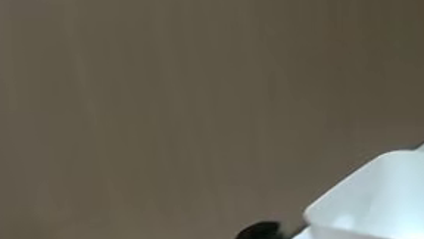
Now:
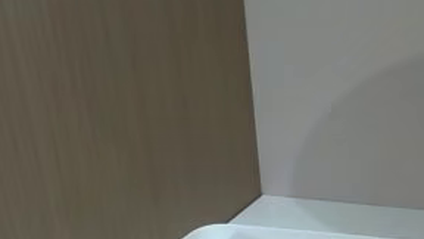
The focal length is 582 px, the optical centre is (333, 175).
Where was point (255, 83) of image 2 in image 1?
out of view
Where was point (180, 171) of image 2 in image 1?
[368, 102]
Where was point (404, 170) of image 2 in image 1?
out of view
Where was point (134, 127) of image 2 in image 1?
[330, 58]
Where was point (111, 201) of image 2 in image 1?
[308, 125]
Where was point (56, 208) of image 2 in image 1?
[264, 129]
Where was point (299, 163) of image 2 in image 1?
out of view
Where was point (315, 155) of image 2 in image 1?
out of view
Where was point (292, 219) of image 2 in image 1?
out of view
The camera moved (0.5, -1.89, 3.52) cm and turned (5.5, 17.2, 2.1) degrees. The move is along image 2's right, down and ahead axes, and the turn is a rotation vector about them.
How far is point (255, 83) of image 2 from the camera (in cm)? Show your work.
In image 1: out of view, so can't triangulate
Estimated depth ≈ 97.3 cm
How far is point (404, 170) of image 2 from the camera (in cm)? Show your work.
In image 1: out of view, so can't triangulate
Estimated depth ≈ 93.1 cm
